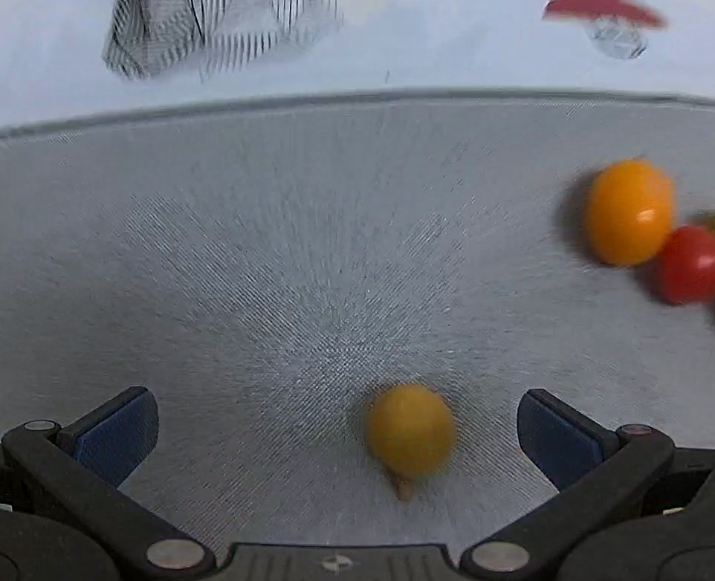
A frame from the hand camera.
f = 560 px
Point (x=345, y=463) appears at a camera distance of 0.178 meters.
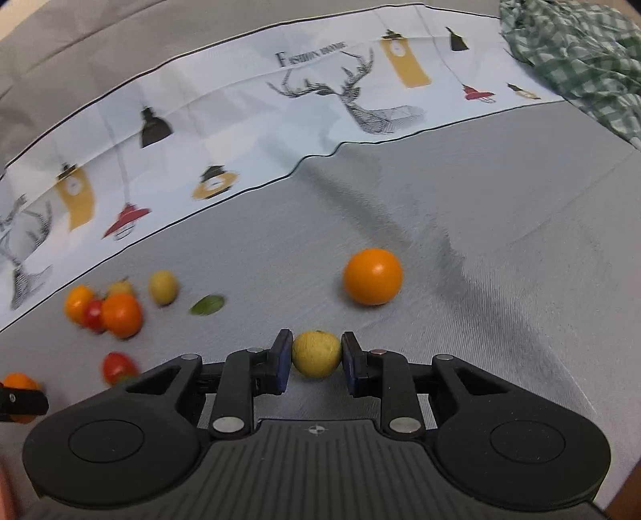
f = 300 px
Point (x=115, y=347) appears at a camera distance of 0.215 meters.
